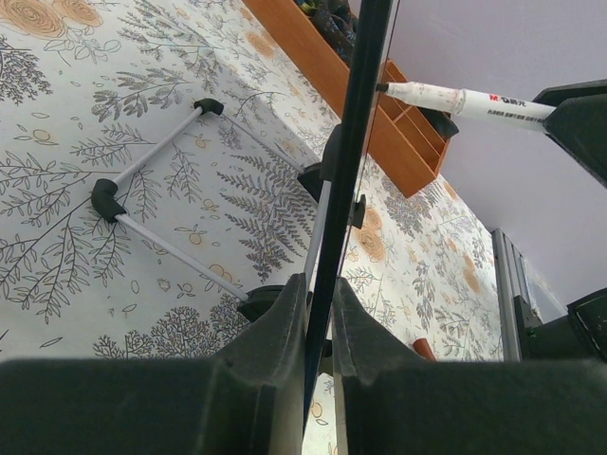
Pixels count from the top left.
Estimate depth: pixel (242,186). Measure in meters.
0.325
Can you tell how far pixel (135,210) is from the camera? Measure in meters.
0.245
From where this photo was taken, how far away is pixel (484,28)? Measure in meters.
0.672
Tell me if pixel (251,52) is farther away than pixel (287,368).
Yes
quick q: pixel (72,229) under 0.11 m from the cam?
No
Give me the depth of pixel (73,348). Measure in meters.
0.183
